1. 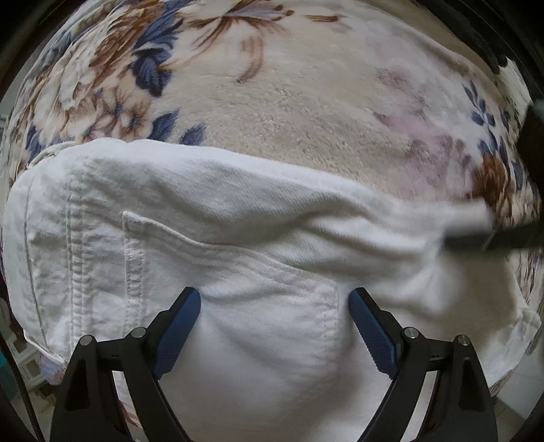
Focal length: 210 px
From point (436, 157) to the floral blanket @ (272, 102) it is 0.108 m.
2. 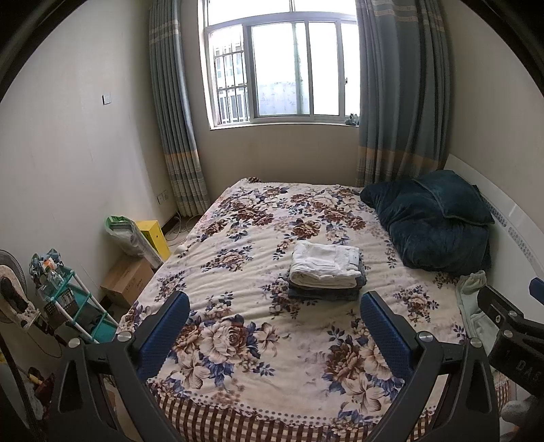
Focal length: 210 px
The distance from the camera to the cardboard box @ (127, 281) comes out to 1.377 m.
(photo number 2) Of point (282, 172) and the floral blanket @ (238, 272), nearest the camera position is the floral blanket @ (238, 272).
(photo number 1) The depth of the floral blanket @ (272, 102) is 0.095 m.
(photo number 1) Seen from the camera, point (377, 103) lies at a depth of 0.097 m.
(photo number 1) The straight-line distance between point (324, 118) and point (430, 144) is 0.074 m.
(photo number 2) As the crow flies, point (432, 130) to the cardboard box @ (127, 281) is 2.902 m.
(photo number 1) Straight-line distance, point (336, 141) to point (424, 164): 0.063 m.
